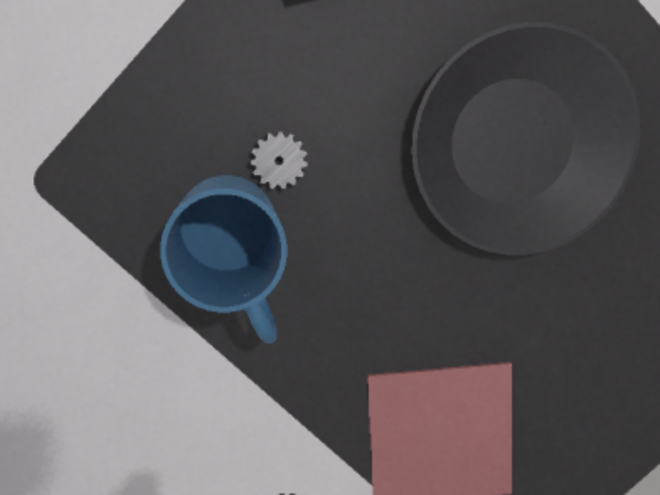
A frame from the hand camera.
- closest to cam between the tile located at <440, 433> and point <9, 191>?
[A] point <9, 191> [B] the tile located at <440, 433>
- [A] point <9, 191>
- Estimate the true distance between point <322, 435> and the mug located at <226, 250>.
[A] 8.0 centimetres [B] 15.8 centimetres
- [B] 15.8 centimetres
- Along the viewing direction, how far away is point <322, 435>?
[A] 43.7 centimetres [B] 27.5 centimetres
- [A] 43.7 centimetres
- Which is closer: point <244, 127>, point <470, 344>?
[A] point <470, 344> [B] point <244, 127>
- [B] point <244, 127>
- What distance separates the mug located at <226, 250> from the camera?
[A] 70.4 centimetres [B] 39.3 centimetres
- [B] 39.3 centimetres
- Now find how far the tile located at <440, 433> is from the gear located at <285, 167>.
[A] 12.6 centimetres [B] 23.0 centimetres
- [B] 23.0 centimetres
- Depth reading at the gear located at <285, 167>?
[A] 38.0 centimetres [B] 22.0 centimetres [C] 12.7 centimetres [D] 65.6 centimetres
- [A] 38.0 centimetres
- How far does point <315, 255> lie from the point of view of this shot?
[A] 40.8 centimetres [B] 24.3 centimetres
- [A] 40.8 centimetres
